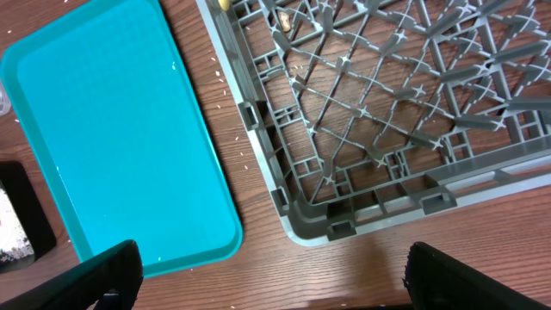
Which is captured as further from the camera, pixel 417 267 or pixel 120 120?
pixel 120 120

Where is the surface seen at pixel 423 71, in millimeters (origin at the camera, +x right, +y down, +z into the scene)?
(173, -94, 319)

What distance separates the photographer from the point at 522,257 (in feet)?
1.094

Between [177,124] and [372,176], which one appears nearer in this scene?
[372,176]

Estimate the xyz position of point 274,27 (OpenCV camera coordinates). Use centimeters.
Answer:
(0.1, -15.1, 33.1)

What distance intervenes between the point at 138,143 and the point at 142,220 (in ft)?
0.406

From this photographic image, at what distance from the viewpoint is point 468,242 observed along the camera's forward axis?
1.128ft

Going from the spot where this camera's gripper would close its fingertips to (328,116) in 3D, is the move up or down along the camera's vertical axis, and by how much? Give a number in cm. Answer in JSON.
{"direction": "up", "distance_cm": 8.2}

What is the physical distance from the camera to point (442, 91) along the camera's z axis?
317 millimetres

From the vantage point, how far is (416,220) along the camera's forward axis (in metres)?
0.353

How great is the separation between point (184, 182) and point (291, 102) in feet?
0.651

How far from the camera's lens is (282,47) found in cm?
34.4

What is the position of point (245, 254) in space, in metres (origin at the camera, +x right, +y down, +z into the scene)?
(-0.041, 0.151, 0.419)

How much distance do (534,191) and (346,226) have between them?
228 mm

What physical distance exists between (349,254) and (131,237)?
346mm

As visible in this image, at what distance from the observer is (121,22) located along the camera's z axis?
396 mm

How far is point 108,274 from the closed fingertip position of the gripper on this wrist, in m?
0.049

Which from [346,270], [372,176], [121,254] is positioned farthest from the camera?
[346,270]

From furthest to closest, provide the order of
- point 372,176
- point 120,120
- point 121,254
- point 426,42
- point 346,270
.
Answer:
1. point 120,120
2. point 346,270
3. point 372,176
4. point 426,42
5. point 121,254

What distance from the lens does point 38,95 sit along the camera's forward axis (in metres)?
0.447

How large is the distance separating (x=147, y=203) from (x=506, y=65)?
0.502m

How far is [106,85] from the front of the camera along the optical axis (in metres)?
0.419

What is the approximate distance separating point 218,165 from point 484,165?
31.5 centimetres

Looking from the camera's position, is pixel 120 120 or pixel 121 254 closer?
pixel 121 254

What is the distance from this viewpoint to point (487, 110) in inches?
12.14

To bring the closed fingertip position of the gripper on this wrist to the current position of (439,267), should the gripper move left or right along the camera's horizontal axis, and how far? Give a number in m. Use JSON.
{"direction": "right", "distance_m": 0.046}

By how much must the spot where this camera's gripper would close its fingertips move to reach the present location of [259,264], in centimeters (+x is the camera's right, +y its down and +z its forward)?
(-2.0, 13.1, 32.2)
